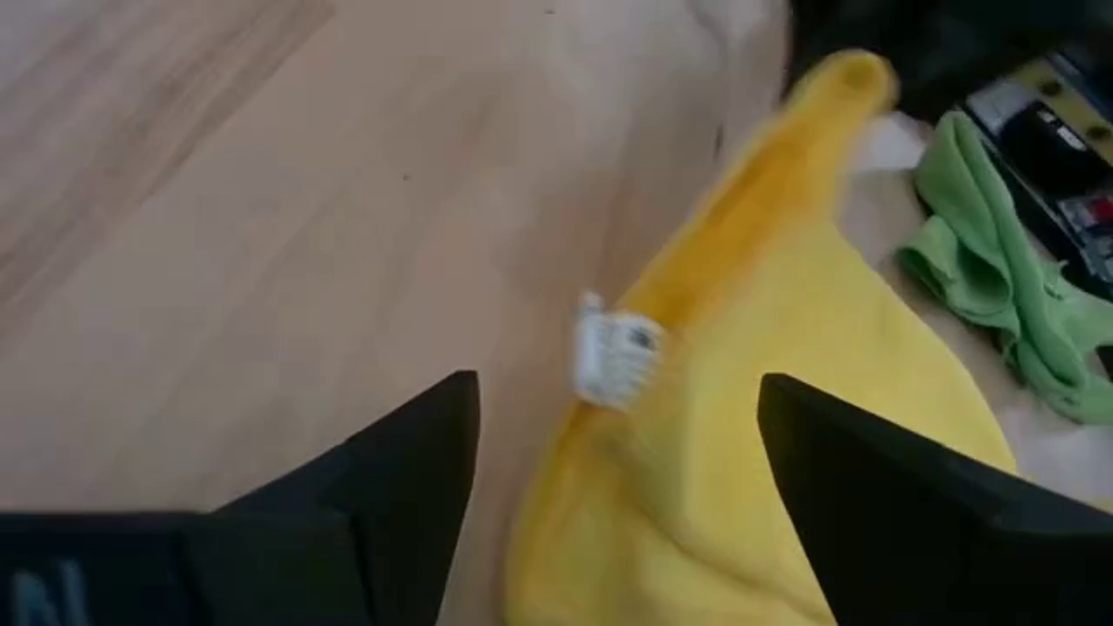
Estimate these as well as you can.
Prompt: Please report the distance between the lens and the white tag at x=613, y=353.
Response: 12.7 cm.

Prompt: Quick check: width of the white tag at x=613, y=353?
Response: 1.9 cm.

